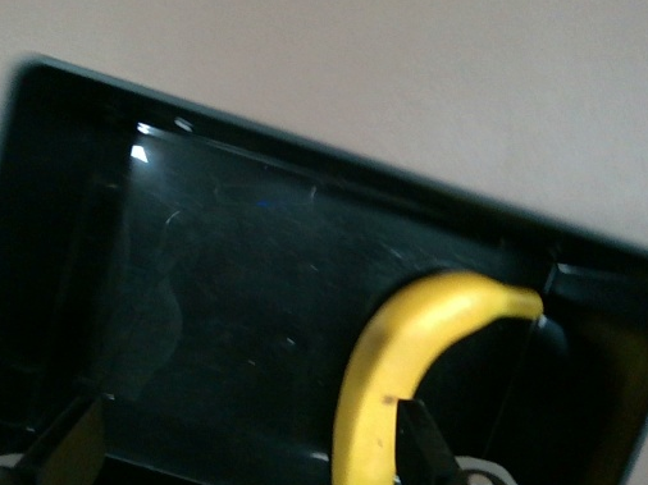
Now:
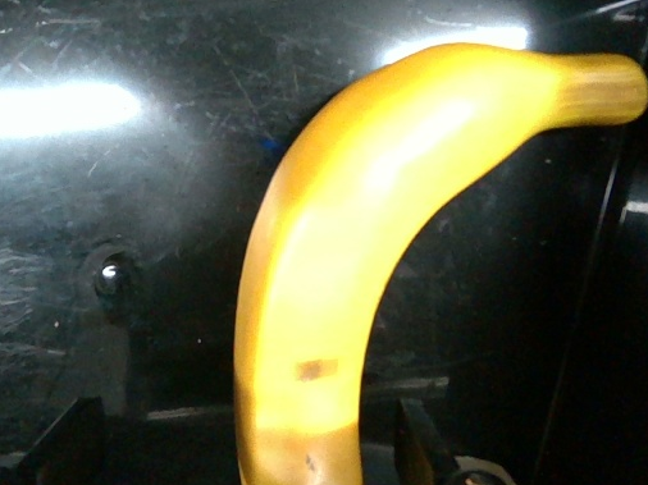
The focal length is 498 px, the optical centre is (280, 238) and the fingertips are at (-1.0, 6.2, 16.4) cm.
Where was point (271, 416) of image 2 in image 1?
[367, 418]
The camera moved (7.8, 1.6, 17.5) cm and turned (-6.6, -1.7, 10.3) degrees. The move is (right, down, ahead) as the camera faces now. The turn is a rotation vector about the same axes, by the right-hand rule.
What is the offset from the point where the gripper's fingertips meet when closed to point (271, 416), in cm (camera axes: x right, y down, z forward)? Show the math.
In image 1: (367, 418)
Lens distortion: small
With the camera's turn undone = (367, 418) rotated by (6.6, 1.7, -10.3) degrees = (404, 338)
Parallax in x = 404 - 271 = 133 px
Pixels from centre = 404 - 280 = 124 px
Depth = (focal length * move right - pixels from centre * move ahead) / parallax = (498 * 7.8 - 124 * 17.5) / 133 = (3884.4 - 2170) / 133 = 1714.4 / 133 = 12.9 cm
Right of the camera = (x - centre x) * depth / focal length = (271 - 280) * 12.9 / 498 = -0.2 cm
Down from the camera = (y - centre y) * depth / focal length = (416 - 238) * 12.9 / 498 = 4.6 cm
Offset = (right, down, depth) - fingertips = (-0.2, 4.6, 12.9) - (-1.0, 6.2, 16.4) = (0.8, -1.6, -3.5) cm
Between the fingers? no
